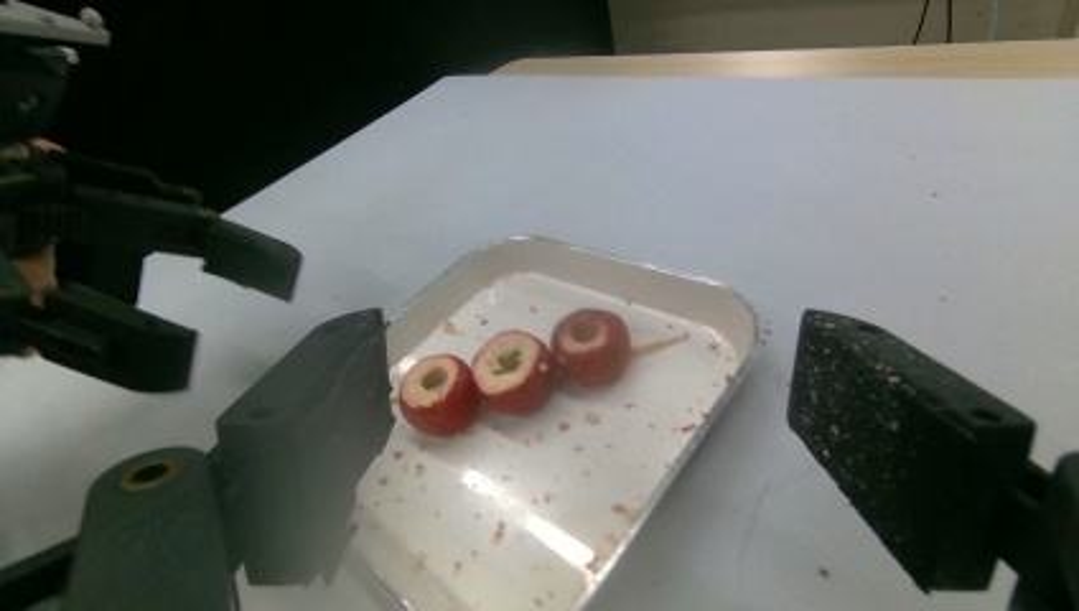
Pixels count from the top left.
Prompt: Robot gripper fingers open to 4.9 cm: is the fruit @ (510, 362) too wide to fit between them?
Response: No

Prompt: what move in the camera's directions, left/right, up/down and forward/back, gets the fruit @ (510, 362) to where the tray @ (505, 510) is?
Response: Left by 0.0 cm, down by 4.5 cm, back by 2.5 cm

